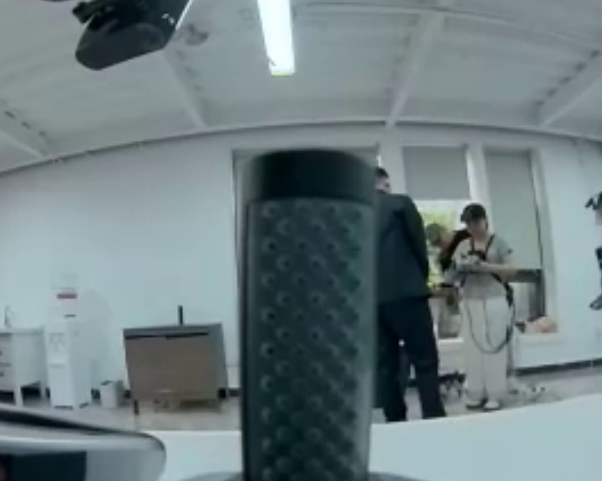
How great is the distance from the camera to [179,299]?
127.49 inches

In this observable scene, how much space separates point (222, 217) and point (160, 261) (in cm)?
74.5

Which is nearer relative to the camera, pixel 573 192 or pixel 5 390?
pixel 5 390

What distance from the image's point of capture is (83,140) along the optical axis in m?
3.369

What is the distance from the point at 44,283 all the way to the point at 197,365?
207.6cm

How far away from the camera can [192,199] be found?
3.404m

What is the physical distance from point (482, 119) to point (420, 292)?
2.533 m

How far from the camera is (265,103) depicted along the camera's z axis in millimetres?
3417

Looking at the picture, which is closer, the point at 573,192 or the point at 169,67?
the point at 169,67

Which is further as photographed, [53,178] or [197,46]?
[53,178]

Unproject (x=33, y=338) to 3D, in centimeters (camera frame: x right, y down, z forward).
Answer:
(-277.9, 91.2, 296.1)

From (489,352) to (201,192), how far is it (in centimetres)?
294.0

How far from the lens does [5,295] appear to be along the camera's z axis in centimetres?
319.5

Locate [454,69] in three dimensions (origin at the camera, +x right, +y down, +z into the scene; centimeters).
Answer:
(135.3, -157.2, 286.6)

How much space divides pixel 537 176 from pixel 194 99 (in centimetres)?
361.5

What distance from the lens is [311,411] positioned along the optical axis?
0.071 m

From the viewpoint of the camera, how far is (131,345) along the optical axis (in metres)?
2.637

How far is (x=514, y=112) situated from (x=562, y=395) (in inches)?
112.72

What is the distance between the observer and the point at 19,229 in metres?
3.329

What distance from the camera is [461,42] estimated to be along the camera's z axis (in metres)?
2.517

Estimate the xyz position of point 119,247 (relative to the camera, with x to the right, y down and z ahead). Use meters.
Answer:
(-1.837, 0.030, 3.307)
